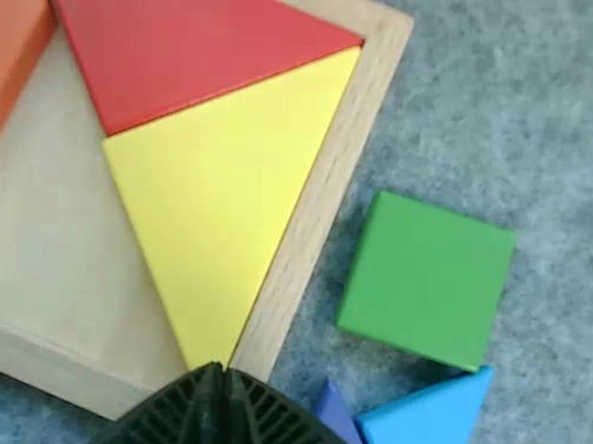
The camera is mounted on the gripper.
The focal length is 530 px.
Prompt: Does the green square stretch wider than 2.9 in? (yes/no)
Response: No.

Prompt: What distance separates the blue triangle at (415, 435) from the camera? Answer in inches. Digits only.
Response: 4.9

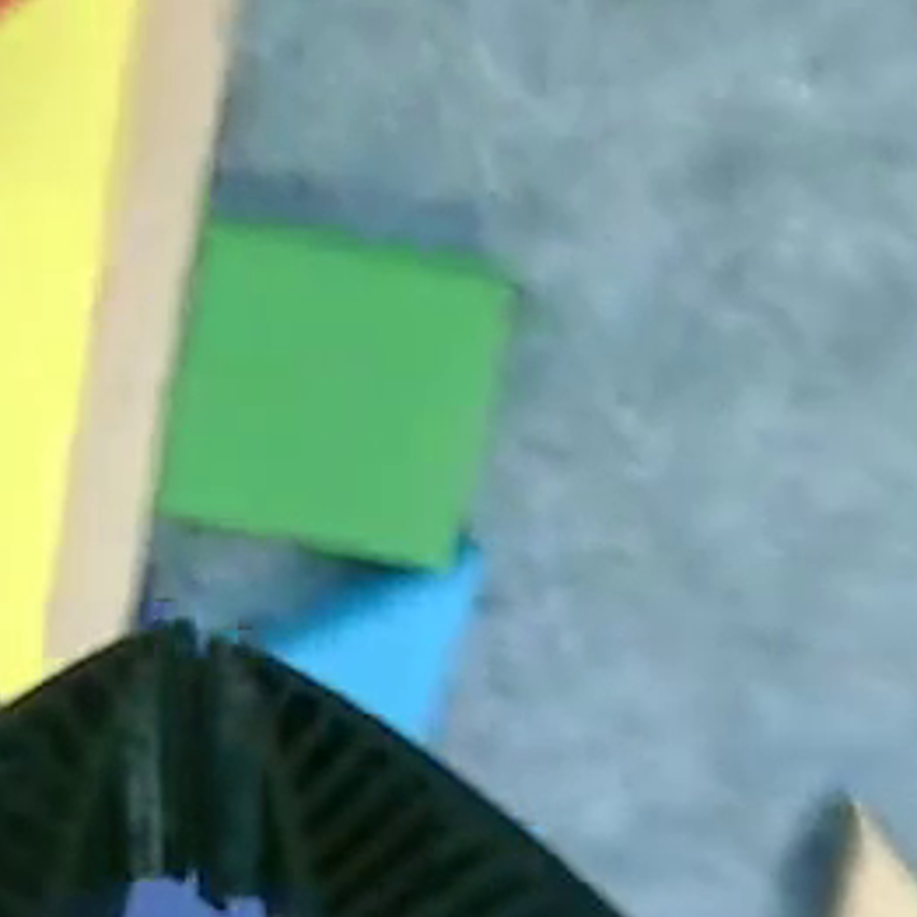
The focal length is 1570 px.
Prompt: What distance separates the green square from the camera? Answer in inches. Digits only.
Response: 7.0

